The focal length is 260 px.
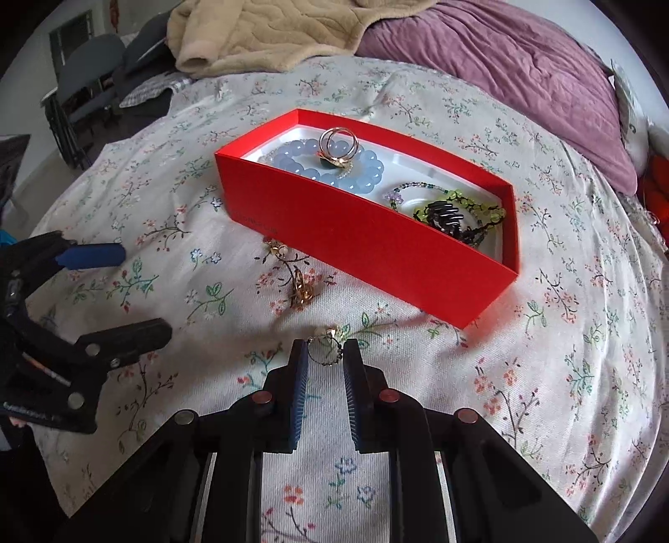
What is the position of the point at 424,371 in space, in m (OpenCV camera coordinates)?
(0.052, 0.047, 0.124)

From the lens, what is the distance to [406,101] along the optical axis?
0.28m

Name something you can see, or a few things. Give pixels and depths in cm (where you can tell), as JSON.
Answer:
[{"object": "gold ring", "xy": [338, 146]}, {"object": "small gold earring", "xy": [328, 343], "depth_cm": 13.5}, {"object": "red box", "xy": [368, 247], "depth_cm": 12.9}, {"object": "bed", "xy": [544, 376]}, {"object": "green beaded strand", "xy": [460, 201]}, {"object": "blue bead bracelet", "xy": [368, 169]}]

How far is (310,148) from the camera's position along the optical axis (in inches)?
6.51

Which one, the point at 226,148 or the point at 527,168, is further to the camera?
the point at 527,168

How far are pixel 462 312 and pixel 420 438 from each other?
0.297ft

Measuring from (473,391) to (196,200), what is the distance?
0.23 metres

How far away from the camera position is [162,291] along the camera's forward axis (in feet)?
0.47

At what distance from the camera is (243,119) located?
271 millimetres

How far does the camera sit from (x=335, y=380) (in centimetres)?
12.5

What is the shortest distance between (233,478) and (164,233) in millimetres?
179

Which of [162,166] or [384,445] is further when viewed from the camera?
[162,166]

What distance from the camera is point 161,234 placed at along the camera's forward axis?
0.542 ft

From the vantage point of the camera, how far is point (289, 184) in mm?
125

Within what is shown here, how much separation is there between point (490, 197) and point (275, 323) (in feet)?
0.54

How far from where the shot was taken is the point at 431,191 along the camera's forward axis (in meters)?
0.15

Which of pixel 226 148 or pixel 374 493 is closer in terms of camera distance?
pixel 374 493

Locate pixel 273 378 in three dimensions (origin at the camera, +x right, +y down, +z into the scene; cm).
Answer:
(-2.0, 3.5, 8.8)
